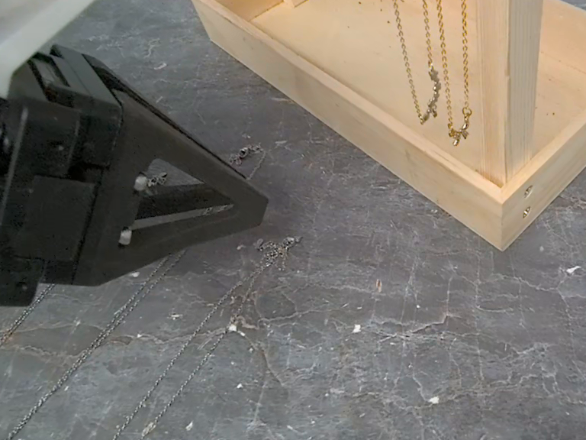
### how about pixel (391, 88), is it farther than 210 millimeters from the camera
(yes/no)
Yes.

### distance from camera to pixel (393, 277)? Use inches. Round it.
Roughly 11 inches.

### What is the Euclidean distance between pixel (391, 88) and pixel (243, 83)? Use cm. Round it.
Roughly 11 centimeters.

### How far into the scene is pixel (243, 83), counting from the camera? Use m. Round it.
Roughly 0.42 meters.

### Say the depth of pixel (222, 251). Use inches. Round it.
Roughly 12 inches.

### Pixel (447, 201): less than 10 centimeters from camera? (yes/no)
No.

